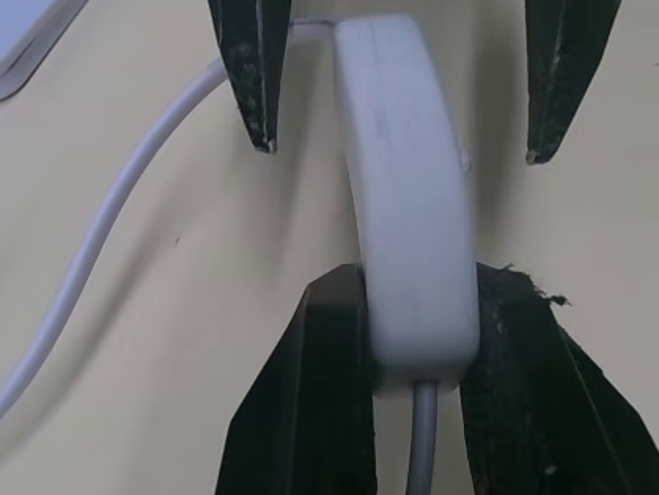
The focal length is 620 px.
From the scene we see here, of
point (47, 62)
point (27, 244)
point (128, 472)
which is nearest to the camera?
point (128, 472)

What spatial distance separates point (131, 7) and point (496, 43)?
12.0 centimetres

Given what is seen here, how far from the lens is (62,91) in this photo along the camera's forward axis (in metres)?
0.19

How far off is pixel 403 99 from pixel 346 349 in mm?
34

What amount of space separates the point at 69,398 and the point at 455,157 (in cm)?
10.7

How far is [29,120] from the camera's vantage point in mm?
188

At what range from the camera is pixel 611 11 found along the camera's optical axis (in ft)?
0.30

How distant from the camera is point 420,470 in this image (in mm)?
83

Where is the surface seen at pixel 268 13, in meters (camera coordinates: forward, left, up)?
(0.099, 0.010, 0.038)

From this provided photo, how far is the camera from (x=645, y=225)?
0.14m

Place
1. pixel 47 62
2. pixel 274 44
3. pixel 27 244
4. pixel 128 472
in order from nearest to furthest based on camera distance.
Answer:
1. pixel 274 44
2. pixel 128 472
3. pixel 27 244
4. pixel 47 62

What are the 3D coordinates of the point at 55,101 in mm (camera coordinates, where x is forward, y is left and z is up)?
(190, 83, 45)

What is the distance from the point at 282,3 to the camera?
111 mm

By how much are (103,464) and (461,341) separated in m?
0.09

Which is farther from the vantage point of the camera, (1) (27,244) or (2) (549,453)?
(1) (27,244)

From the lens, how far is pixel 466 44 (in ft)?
0.57

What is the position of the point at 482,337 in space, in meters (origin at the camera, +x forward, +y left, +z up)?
(0.075, -0.018, -0.011)

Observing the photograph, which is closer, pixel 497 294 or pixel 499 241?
pixel 497 294

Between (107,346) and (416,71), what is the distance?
100mm

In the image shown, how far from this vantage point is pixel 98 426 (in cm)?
13.8

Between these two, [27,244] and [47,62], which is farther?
[47,62]

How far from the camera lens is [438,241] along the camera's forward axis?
7.4 centimetres
